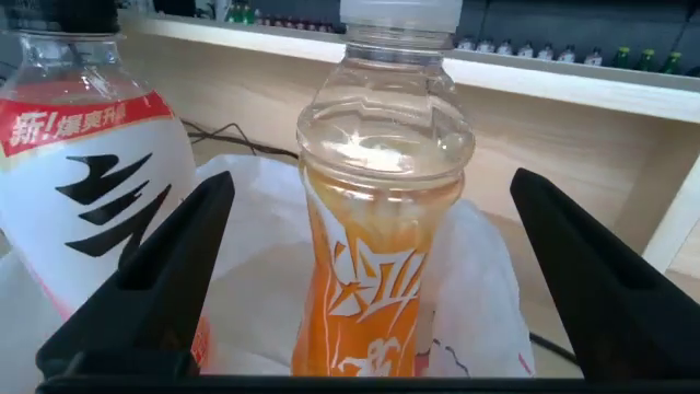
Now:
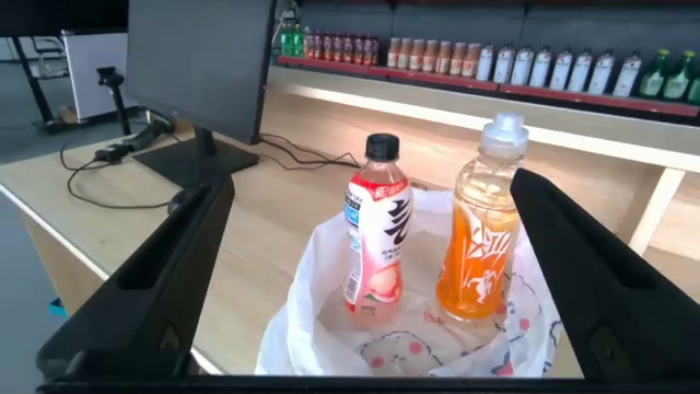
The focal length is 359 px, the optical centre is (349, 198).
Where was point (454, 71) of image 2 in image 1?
hidden
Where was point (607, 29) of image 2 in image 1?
[569, 24]
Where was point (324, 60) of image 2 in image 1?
hidden
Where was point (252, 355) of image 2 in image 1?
out of view
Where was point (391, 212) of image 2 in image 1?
[71, 191]
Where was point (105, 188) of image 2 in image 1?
out of view
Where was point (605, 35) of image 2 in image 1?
[567, 31]
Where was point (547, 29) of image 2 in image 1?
[509, 21]
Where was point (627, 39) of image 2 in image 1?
[590, 37]
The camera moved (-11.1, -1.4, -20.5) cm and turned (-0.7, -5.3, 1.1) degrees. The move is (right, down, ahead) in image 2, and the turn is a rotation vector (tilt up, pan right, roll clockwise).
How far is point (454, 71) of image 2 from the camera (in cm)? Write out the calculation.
Same point in image 1: hidden, so can't triangulate
Depth by eye ≈ 196.4 cm
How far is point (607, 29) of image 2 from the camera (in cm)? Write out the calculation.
Same point in image 1: (569, 24)
Lens distortion: small
Corrected for the turn = (569, 24) rotated by (0.7, 5.3, -1.1) degrees = (615, 2)
Shift in y = 2 − 29 = -27 px
Pixels from centre = 2 − 198 = -196 px
Depth = (focal length × move down − pixels from centre × move ahead) ÷ shift = (359 × (-1.4) − (-196) × (-20.5)) ÷ (-27) = (-502.6 − 4018) ÷ (-27) = -4520.6 ÷ (-27) = 167.4 cm
